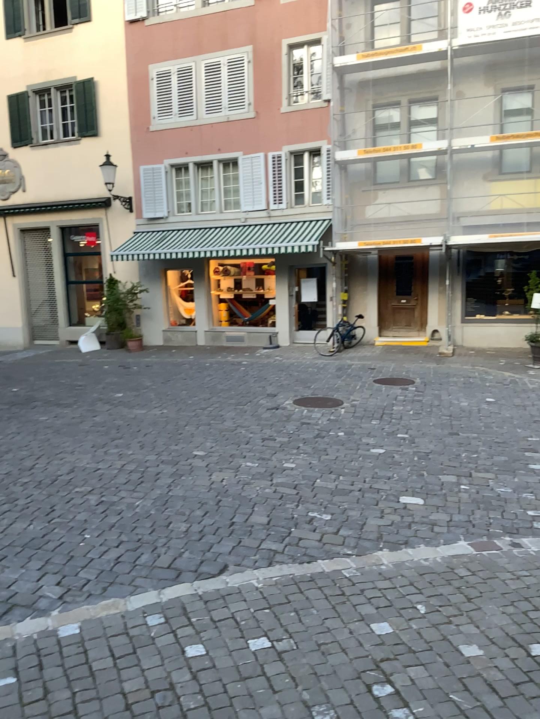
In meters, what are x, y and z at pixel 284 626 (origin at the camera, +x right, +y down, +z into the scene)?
(0.08, 1.50, 3.27)

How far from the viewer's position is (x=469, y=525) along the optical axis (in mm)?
4578

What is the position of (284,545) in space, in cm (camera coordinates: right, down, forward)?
(11, 139, 430)

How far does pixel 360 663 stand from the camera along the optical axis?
9.62 ft

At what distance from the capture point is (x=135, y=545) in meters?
4.29

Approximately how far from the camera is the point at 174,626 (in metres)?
3.30

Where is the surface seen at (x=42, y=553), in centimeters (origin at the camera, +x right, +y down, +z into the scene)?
(-157, 140, 416)

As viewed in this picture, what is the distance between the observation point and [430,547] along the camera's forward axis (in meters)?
4.23

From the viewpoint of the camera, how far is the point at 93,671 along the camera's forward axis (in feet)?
9.61

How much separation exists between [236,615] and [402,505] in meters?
2.05

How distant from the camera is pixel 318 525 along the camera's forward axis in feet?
15.2

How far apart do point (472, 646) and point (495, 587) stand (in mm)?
695

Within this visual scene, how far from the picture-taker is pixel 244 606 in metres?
3.49

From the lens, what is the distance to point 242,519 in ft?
15.5
